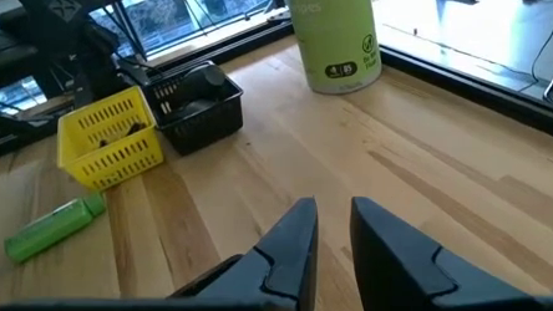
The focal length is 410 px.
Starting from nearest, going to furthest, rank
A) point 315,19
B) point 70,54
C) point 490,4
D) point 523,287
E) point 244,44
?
point 523,287
point 315,19
point 70,54
point 244,44
point 490,4

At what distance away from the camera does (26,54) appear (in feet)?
3.130

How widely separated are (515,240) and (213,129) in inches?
13.69

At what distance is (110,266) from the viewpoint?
388mm

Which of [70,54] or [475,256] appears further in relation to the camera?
[70,54]

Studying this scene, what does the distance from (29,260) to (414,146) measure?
0.410 meters

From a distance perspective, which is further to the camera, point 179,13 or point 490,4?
point 179,13

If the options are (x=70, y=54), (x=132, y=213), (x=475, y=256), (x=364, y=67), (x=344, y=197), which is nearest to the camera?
(x=475, y=256)

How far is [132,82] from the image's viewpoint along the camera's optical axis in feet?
2.207

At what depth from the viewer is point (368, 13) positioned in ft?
1.593

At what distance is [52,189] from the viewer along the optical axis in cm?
53.1

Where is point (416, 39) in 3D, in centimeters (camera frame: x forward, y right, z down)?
(256.7, 92.3, -76.5)

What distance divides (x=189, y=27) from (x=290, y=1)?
127.54 inches

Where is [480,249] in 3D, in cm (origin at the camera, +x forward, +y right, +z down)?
(29.2, 15.2, 7.0)

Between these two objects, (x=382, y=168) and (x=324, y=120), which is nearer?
(x=382, y=168)

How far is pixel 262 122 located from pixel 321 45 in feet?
0.411

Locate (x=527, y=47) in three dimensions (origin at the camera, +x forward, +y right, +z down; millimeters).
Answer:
(2112, 1387, -595)

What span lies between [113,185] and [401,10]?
3.029 meters

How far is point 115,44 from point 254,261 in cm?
67.5

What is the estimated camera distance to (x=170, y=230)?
1.333 feet

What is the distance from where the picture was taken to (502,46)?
219.6 centimetres

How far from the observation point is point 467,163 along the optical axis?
1.200 ft

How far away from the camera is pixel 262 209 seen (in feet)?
1.294
